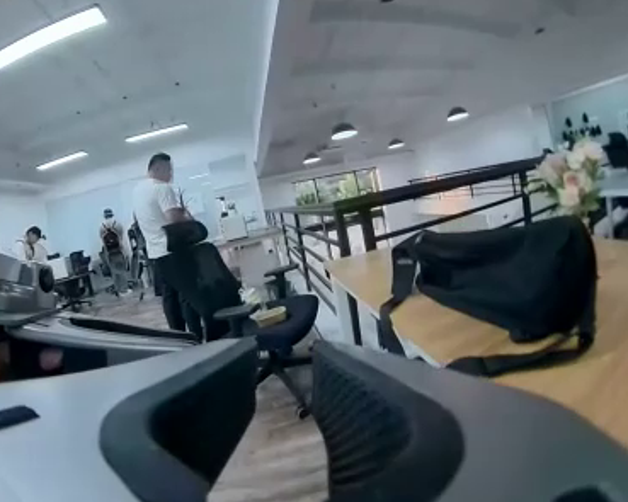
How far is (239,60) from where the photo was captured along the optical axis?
340.6 centimetres

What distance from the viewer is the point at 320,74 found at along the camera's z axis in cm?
450.4

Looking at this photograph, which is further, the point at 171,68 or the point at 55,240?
the point at 55,240

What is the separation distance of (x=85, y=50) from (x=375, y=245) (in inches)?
165.44

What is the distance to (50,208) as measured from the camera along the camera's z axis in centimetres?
396.4

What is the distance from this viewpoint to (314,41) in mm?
3455

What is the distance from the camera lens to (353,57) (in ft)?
13.465

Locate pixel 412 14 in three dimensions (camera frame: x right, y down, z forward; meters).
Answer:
(1.741, -3.717, 3.053)

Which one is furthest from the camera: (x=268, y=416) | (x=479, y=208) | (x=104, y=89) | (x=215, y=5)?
(x=104, y=89)

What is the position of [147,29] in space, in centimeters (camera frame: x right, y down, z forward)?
(-206.0, -277.3, 211.0)

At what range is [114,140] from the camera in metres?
4.408

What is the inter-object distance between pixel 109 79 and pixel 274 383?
4.736 m

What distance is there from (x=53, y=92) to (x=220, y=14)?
3.054m

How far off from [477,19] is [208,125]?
5866 millimetres

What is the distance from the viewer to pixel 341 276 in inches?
39.66

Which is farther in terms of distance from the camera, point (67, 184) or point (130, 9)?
point (67, 184)

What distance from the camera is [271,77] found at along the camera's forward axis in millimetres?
1841

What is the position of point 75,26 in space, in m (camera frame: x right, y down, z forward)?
(-1.794, -1.683, 1.000)

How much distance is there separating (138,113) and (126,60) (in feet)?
5.674

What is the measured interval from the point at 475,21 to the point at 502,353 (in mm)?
5771

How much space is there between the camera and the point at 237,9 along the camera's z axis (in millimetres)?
2289

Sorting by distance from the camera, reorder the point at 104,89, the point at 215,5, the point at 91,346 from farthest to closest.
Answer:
1. the point at 104,89
2. the point at 215,5
3. the point at 91,346

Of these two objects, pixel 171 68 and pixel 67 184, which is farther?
pixel 67 184
